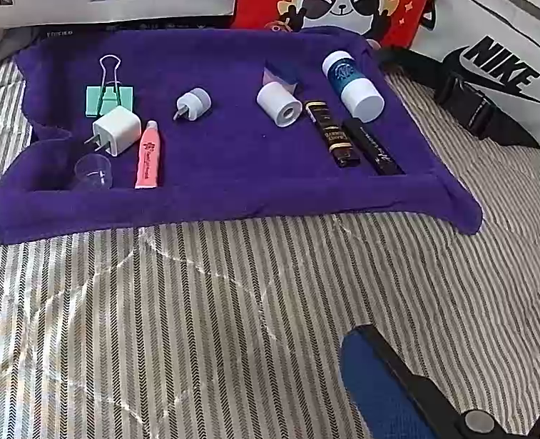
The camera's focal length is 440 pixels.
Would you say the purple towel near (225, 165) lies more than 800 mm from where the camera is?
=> No
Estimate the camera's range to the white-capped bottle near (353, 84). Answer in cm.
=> 40.7
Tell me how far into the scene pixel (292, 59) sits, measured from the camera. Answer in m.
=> 0.445
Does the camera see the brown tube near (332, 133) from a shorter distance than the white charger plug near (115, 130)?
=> No
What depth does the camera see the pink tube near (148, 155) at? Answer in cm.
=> 32.3
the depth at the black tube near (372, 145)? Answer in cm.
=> 38.9
